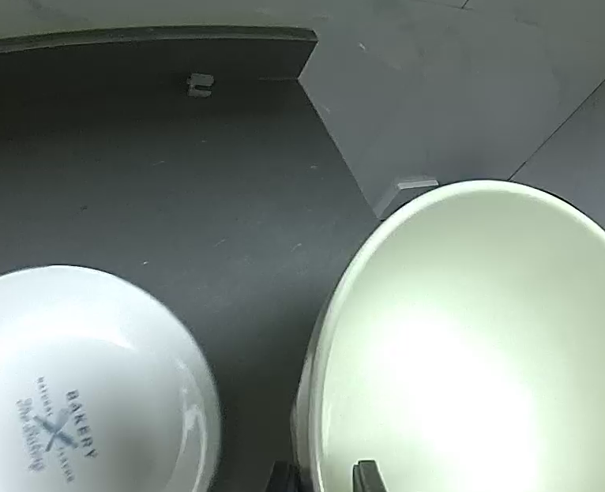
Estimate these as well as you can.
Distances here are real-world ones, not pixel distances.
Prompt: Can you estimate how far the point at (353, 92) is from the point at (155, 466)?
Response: approx. 44.2 cm

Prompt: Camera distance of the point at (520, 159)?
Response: approx. 93.6 cm

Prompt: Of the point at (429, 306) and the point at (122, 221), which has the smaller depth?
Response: the point at (429, 306)

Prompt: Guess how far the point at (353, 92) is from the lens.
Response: approx. 61.0 cm

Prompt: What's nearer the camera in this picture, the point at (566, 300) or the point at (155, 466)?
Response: the point at (566, 300)

